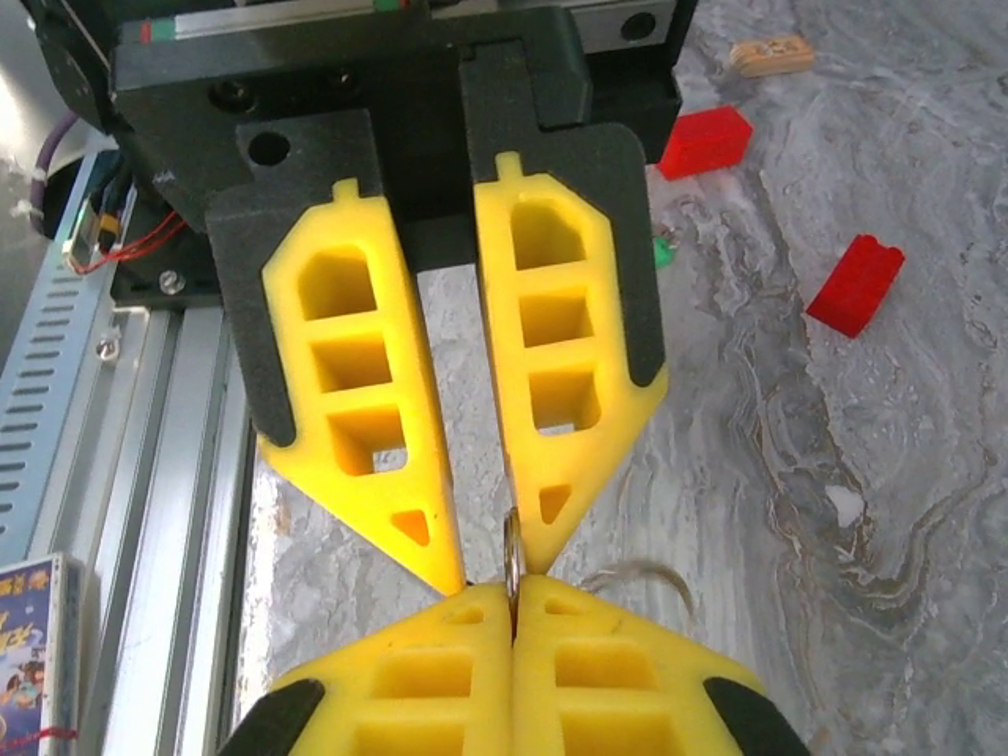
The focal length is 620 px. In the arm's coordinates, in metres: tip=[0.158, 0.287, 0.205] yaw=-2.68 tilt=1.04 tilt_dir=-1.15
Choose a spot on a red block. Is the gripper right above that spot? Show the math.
Red block: at (862, 276)
Spot straight below the gripper: (479, 727)
Offset right in the picture ≈ 0.220 m
Offset up in the picture ≈ 0.228 m
Picture right, in the arm's axes = (cos(yaw), sin(yaw)) = (cos(-2.68), sin(-2.68)) = (-0.895, -0.445)
Picture up, in the arm's axes = (-sin(yaw), cos(yaw)) = (0.445, -0.895)
Move = offset right × picture right + offset up × picture up = 0.220 × (-0.895, -0.445) + 0.228 × (0.445, -0.895) = (-0.095, -0.302) m
New position = tip + move = (0.158, 0.287) + (-0.095, -0.302) = (0.063, -0.015) m
Length of the move = √((-0.095)² + (-0.302)²) = 0.317 m
Lined up (within 0.02 m)? 0.317 ≥ 0.02, so no
